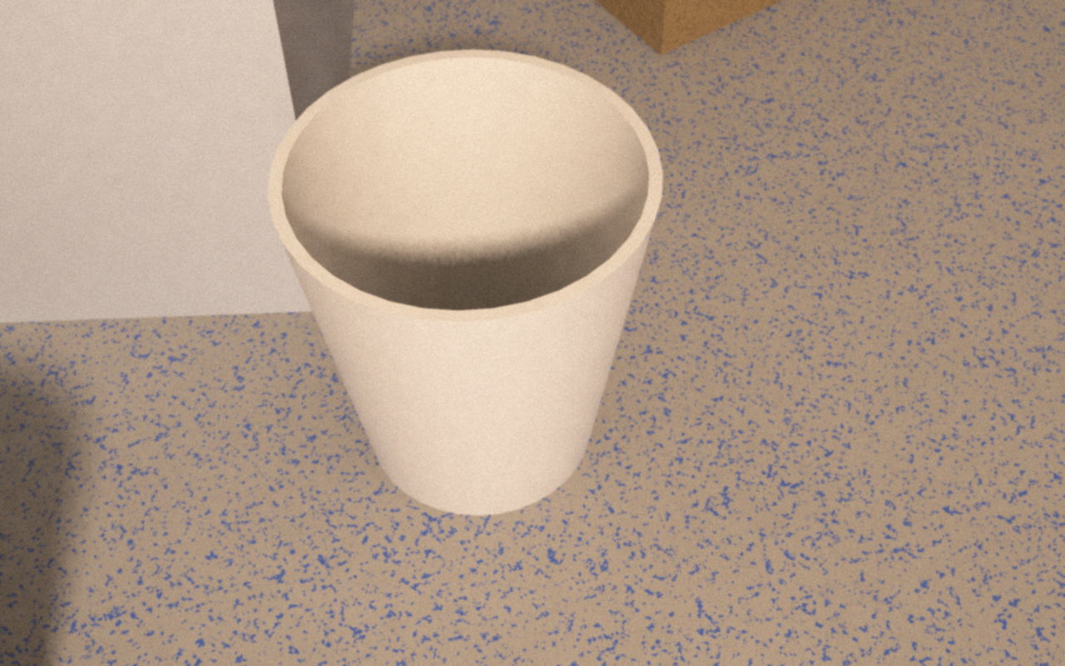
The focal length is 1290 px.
> Does the cup measure less than 2in from side to side?
no
> Find the depth of the cup. (in inches) Round it.
Close to 14in.
